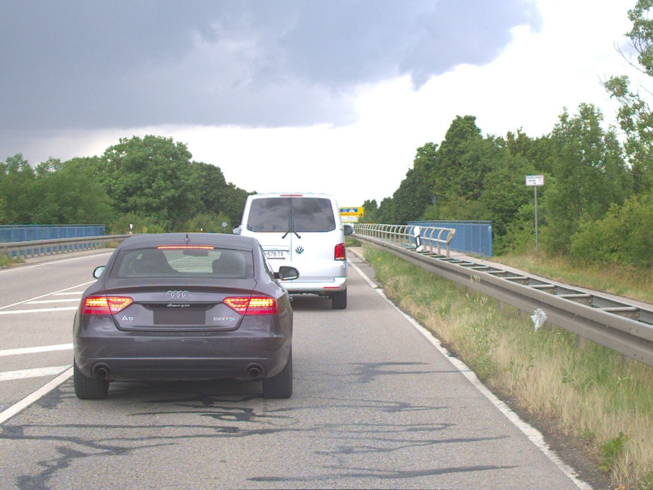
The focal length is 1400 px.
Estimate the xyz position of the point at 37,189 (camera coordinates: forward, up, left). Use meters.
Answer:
(74.19, 2.94, 15.31)

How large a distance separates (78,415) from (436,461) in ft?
11.1

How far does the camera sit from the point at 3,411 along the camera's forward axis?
1109 cm

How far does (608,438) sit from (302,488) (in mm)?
2231

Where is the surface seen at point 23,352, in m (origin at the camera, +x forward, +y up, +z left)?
(16.03, -1.22, 3.48)

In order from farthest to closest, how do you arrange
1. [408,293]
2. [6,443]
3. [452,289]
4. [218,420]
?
1. [408,293]
2. [452,289]
3. [218,420]
4. [6,443]

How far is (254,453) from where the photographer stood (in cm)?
926

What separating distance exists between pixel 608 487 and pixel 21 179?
68.4 metres

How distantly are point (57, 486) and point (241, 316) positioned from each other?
10.2 ft

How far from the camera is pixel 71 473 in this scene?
27.7 feet

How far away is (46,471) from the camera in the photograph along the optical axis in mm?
8463

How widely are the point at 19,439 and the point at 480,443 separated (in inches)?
127

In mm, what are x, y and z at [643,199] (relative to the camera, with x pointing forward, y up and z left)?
(36512, 1185, -8283)

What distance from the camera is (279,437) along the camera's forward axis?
978 cm

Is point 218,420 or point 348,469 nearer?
point 348,469

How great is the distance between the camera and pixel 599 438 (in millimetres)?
9244

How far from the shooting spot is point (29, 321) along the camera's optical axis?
20.7 metres

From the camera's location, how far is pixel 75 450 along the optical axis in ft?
30.6

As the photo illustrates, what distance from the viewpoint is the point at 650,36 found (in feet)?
90.5

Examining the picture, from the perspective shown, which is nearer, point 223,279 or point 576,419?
point 576,419

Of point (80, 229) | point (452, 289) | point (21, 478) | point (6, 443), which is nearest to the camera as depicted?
point (21, 478)

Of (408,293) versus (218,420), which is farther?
(408,293)

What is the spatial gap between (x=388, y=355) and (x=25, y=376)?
4268 millimetres
